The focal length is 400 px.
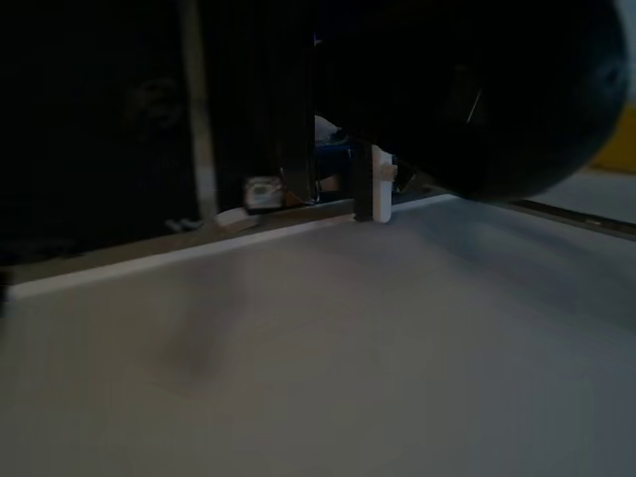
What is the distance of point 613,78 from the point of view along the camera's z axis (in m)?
0.10

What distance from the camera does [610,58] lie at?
0.324 feet

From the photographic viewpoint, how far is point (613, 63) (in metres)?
0.10
